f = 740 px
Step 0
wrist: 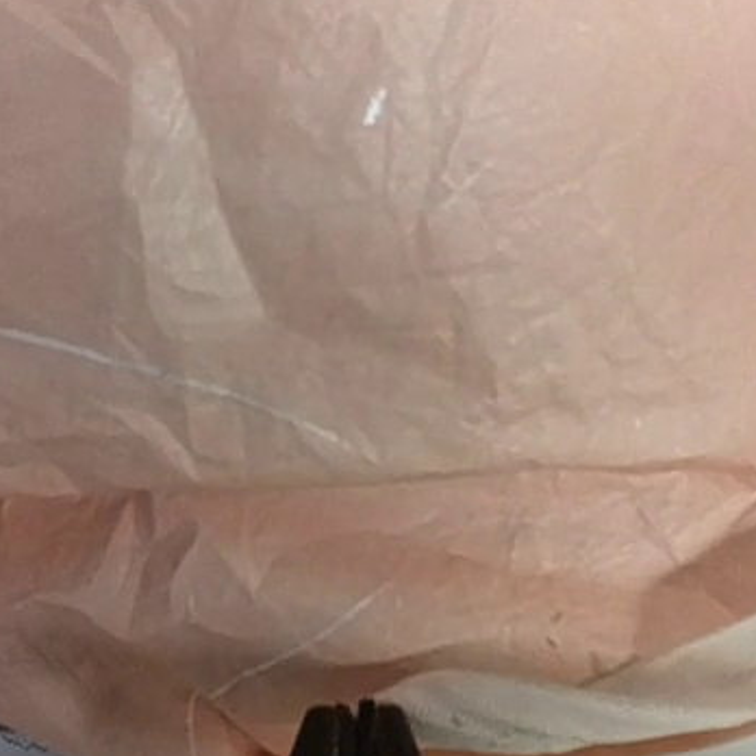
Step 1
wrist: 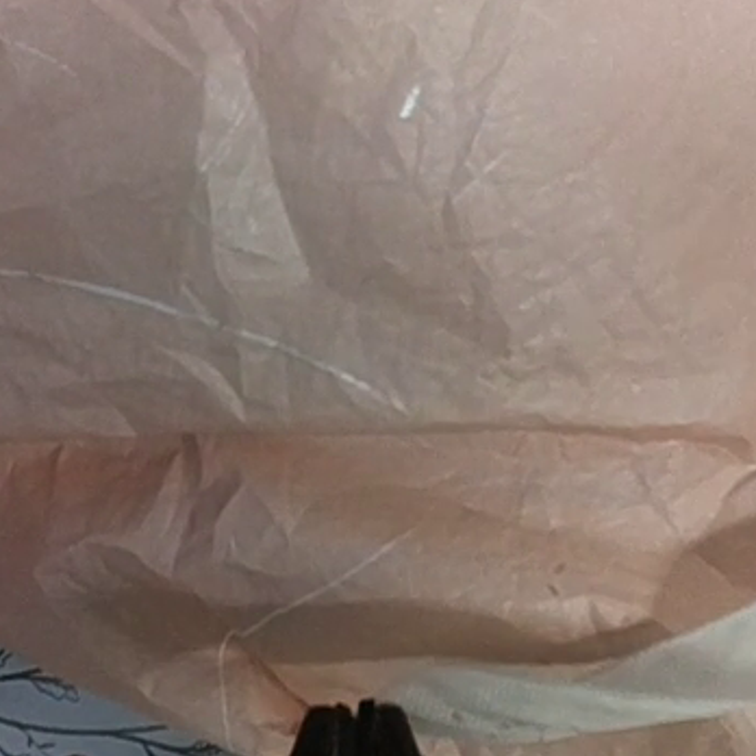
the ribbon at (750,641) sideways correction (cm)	right 6.6
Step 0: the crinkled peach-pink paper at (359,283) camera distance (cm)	8.6
